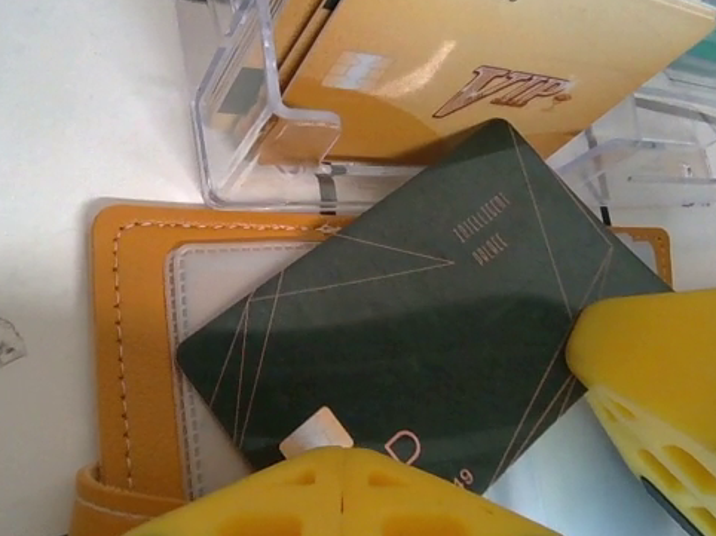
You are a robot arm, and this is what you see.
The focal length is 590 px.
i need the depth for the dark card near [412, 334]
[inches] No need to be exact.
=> I'd estimate 4 inches.
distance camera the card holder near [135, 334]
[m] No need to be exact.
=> I'd say 0.09 metres.
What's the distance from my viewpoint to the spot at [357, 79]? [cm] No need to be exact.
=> Around 10 centimetres.
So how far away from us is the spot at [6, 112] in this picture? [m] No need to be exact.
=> 0.09 metres or so.
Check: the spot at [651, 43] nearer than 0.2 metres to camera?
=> yes
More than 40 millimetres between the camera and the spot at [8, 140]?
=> yes
